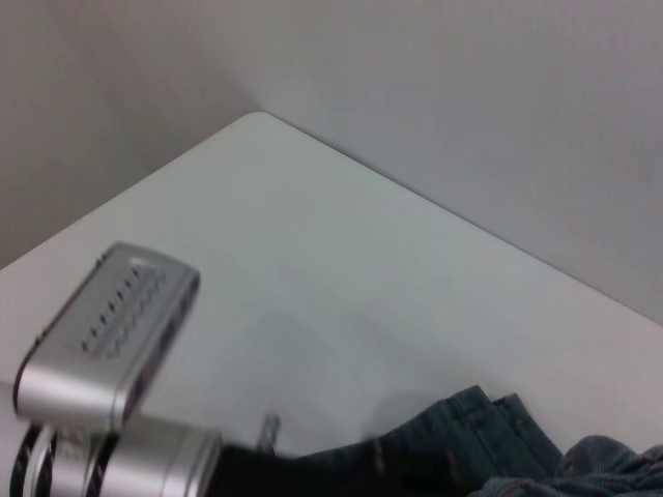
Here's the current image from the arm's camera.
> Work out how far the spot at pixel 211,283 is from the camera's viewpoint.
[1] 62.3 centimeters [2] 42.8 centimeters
1
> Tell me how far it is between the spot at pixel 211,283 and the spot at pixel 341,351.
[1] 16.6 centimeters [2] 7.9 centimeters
1
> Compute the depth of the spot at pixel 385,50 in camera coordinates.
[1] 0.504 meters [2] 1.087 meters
1
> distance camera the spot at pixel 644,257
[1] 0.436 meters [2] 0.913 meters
1
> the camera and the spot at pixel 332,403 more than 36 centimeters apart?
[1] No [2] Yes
2
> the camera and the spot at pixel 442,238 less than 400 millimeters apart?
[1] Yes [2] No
2
